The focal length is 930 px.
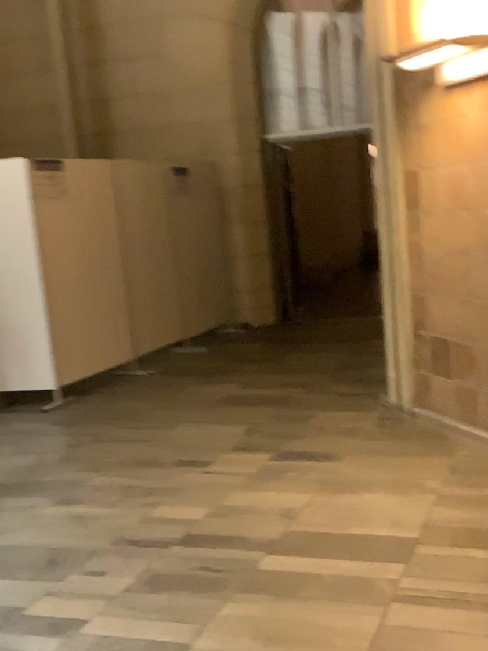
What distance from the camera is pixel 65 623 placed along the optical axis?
3360mm

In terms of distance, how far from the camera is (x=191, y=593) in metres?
3.53

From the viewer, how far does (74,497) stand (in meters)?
4.76

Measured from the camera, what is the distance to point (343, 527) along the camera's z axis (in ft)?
13.4

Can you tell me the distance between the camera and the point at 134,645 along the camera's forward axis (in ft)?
10.3

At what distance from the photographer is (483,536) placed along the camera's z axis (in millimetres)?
3861

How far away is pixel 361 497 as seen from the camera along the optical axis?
446cm

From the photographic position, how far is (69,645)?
319 cm
